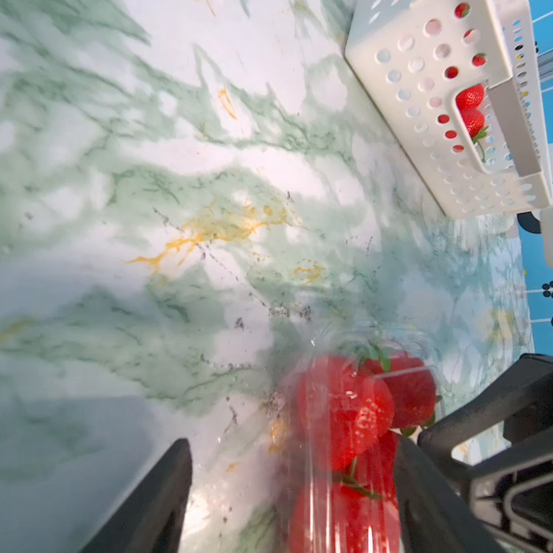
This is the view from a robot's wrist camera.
Prompt: What's the horizontal offset of the white perforated basket near (438, 143) from the tool tip in this view (millimetres)?
Response: About 115 millimetres right, I think.

Prompt: The white perforated basket near (438, 143): still ahead of the fingertips after they advance 400 millimetres in the direction they face? Yes or no?
Response: No.

